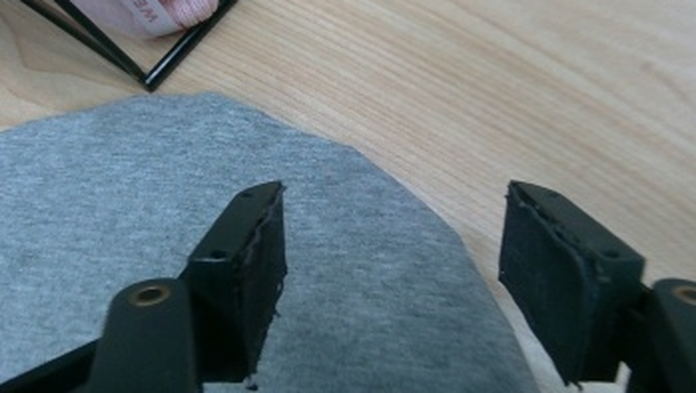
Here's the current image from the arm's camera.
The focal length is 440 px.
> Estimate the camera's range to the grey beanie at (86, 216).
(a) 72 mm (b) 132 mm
b
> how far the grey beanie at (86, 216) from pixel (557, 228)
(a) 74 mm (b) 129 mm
b
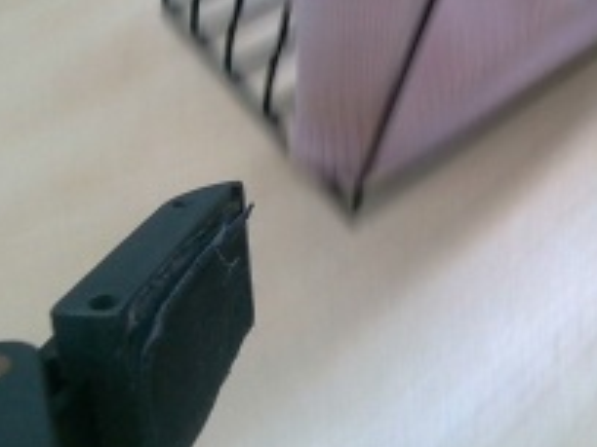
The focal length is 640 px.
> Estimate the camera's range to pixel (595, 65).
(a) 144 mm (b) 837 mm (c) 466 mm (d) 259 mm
d
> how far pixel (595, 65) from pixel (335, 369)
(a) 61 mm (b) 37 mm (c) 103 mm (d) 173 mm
d
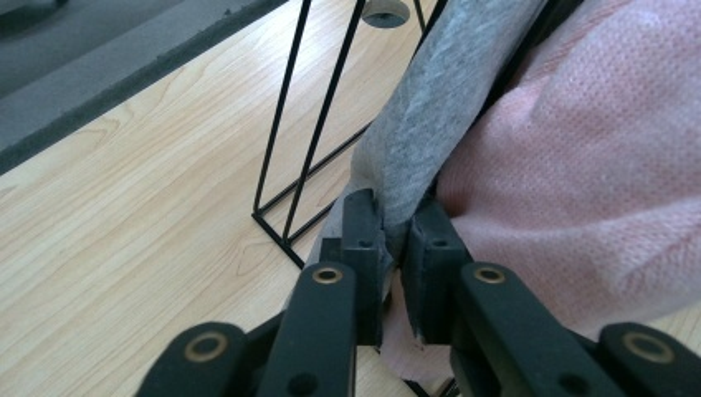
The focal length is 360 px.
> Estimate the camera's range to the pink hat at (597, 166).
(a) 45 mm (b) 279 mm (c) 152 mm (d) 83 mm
d
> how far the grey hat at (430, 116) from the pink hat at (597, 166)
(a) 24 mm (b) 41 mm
b
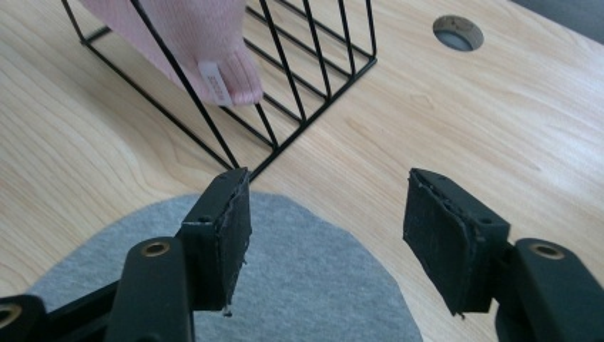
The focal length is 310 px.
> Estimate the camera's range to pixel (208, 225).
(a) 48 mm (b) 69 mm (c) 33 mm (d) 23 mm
b
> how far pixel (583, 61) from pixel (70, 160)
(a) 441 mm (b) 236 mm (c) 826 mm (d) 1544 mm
a
